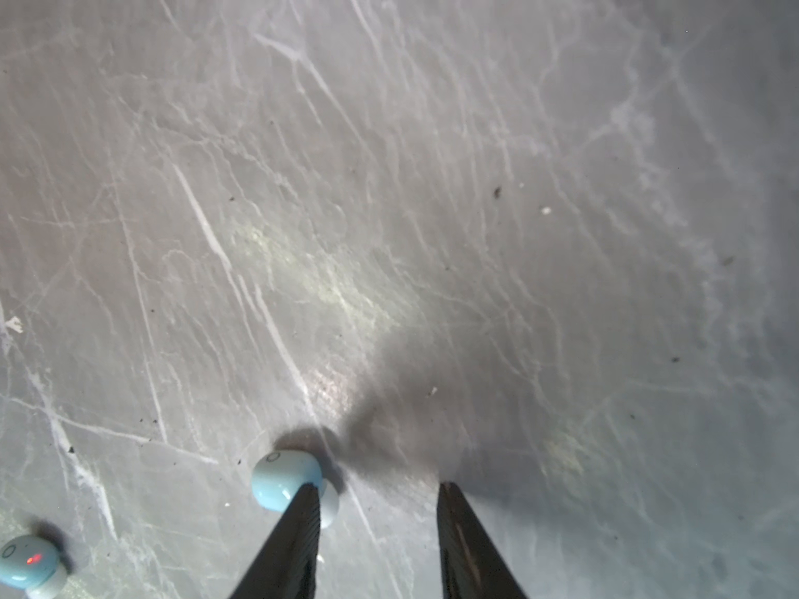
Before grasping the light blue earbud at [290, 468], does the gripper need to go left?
yes

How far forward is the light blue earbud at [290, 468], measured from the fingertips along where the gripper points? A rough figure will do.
1 centimetre

